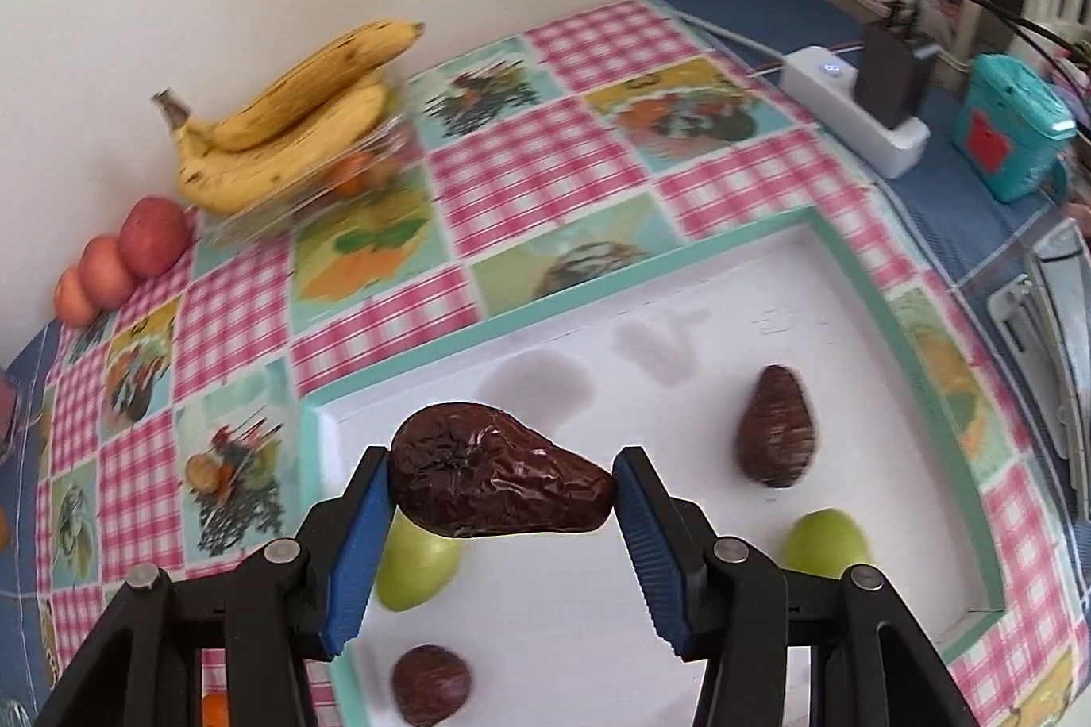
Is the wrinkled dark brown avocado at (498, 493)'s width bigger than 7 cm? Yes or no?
no
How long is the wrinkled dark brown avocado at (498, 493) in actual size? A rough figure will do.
Estimated 5 cm.
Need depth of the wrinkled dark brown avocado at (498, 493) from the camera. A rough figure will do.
11 cm or so.
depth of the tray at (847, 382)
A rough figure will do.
Approximately 19 cm.
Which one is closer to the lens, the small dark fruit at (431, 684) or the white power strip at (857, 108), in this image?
The nearer one is the small dark fruit.
